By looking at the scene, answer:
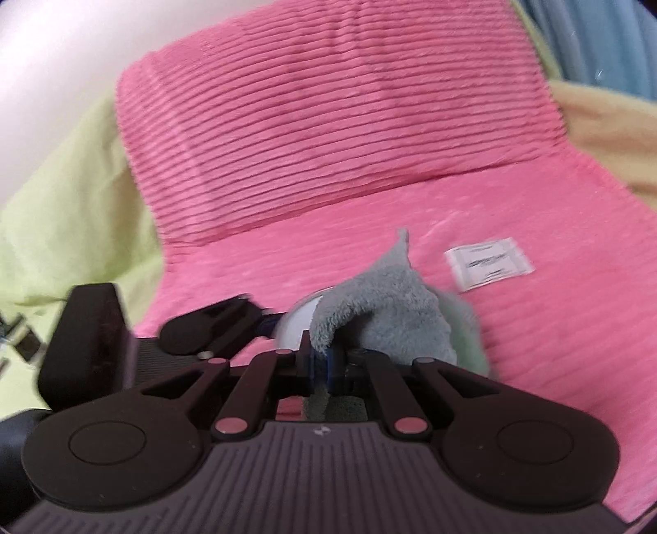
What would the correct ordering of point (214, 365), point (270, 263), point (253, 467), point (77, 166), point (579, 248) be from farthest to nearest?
point (77, 166) → point (270, 263) → point (579, 248) → point (214, 365) → point (253, 467)

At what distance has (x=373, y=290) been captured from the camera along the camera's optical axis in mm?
112

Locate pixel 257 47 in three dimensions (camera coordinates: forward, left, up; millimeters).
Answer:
(433, 113, 373)

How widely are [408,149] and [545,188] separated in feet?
0.826

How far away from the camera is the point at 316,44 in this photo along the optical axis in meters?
0.435

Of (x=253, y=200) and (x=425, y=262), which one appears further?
(x=253, y=200)

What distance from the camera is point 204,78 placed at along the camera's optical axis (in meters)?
0.442

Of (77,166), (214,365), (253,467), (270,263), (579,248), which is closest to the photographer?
(253,467)

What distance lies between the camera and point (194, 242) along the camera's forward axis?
559 millimetres

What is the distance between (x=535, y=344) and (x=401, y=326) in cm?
17.8

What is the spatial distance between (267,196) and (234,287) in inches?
7.73

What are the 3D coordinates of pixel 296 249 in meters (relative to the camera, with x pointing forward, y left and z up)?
(0.435, 0.036, 0.016)

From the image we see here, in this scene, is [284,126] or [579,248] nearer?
[579,248]

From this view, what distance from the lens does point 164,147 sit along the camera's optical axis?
19.03 inches

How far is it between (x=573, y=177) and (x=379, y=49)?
42.3 cm

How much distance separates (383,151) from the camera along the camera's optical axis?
0.493 metres

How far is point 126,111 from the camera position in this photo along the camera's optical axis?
45.5 centimetres

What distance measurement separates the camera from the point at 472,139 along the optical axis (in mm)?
486

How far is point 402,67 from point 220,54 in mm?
325

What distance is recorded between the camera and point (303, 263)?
399 millimetres

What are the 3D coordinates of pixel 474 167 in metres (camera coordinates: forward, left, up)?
(0.500, -0.282, 0.172)

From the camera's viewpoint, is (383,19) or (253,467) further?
(383,19)

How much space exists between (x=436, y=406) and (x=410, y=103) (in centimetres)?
52.6
